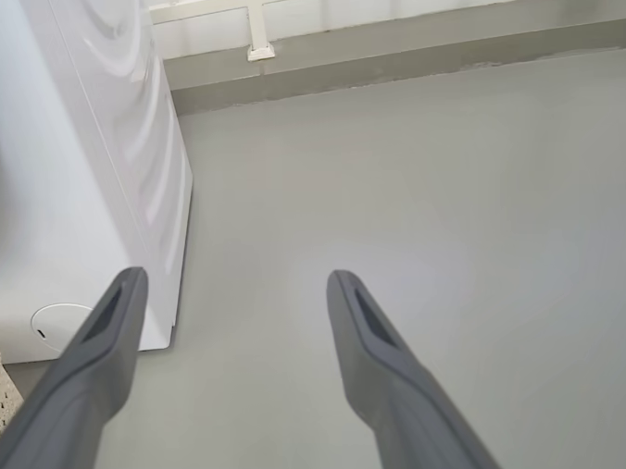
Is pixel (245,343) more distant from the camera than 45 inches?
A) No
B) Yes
A
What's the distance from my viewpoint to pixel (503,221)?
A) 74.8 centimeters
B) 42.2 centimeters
A
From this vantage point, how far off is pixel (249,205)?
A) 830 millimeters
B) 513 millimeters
A
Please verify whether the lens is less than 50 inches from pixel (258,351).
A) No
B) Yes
B
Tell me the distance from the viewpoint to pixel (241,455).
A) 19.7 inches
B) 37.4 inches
A
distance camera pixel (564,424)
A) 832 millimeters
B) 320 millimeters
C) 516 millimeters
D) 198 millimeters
C
